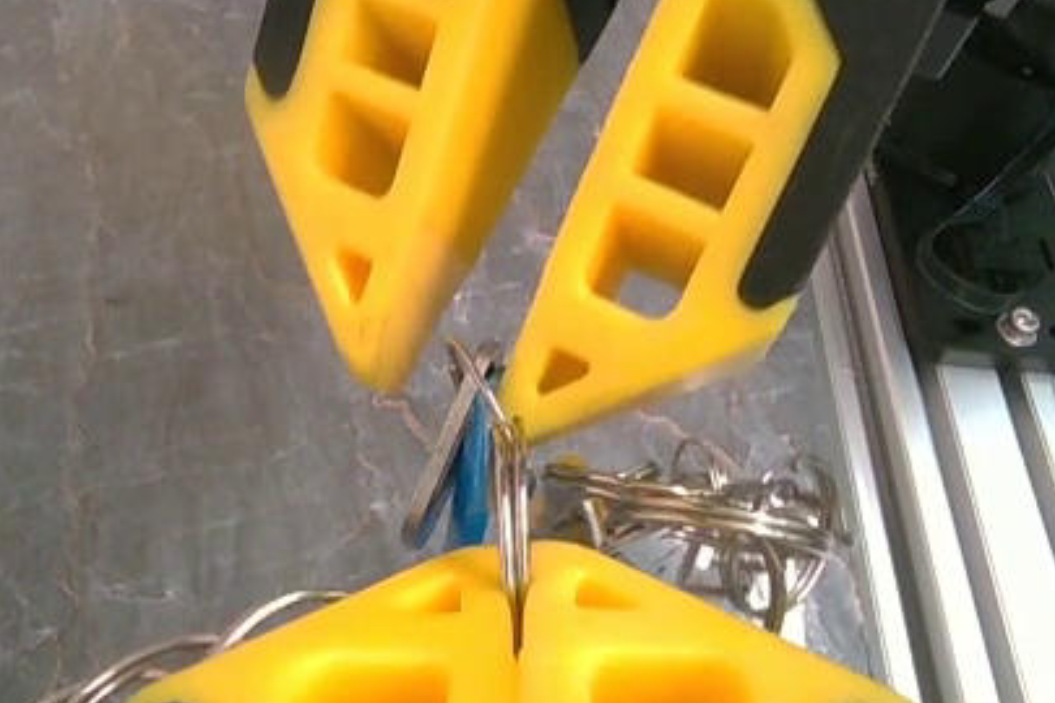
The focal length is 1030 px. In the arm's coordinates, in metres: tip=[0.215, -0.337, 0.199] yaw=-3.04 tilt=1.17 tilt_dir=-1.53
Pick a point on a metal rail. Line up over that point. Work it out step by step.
Metal rail: at (1038, 503)
Going straight down, the gripper lands: below the picture
Offset right in the picture ≈ 0.186 m
Offset up in the picture ≈ 0.106 m
Picture right, in the arm's axes = (cos(yaw), sin(yaw)) = (cos(-3.04), sin(-3.04)) = (-0.995, -0.101)
Picture up, in the arm's axes = (-sin(yaw), cos(yaw)) = (0.101, -0.995)
Move = offset right · picture right + offset up · picture up = 0.186 · (-0.995, -0.101) + 0.106 · (0.101, -0.995) = (-0.174, -0.124) m
Target = tip + move = (0.215, -0.337) + (-0.174, -0.124) = (0.041, -0.461) m
Length of the move = √((-0.174)² + (-0.124)²) = 0.214 m
Lined up before moving (within 0.02 m)? 0.214 ≥ 0.02, so no
